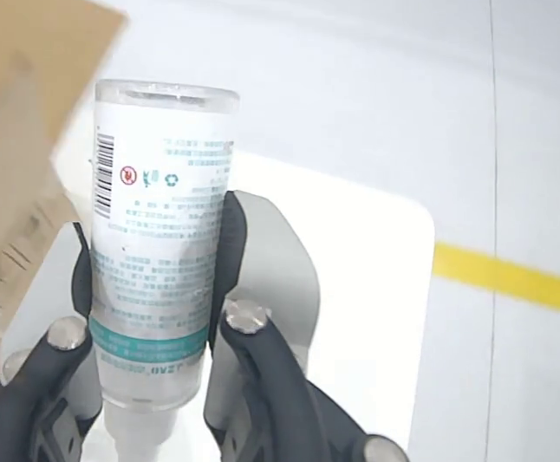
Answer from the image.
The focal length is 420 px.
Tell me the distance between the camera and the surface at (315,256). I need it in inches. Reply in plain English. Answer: The camera sees the surface at (315,256) at a depth of 17.6 in.
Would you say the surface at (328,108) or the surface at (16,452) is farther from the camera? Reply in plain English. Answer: Between the surface at (328,108) and the surface at (16,452), the more distant from the lens is the surface at (328,108).
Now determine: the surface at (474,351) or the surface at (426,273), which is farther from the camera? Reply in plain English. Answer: Seen from the camera, of the surface at (474,351) and the surface at (426,273) the further one is the surface at (474,351).
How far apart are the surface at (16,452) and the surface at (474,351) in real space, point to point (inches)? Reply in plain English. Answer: The real-world distance between the surface at (16,452) and the surface at (474,351) is approximately 48.1 in.
